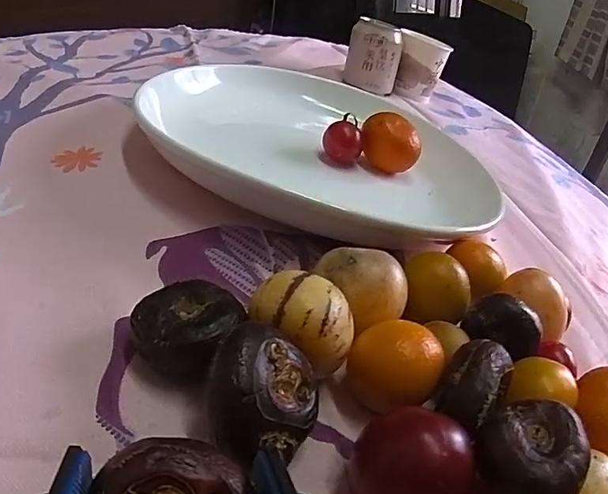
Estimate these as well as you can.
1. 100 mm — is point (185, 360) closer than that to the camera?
Nope.
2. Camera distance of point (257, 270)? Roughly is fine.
Around 23 cm.
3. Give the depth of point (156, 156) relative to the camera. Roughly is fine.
Its depth is about 30 cm.
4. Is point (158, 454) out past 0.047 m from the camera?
Yep.
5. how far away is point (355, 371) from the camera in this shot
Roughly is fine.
17 cm.
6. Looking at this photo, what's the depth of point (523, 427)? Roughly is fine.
Point (523, 427) sits about 14 cm away.
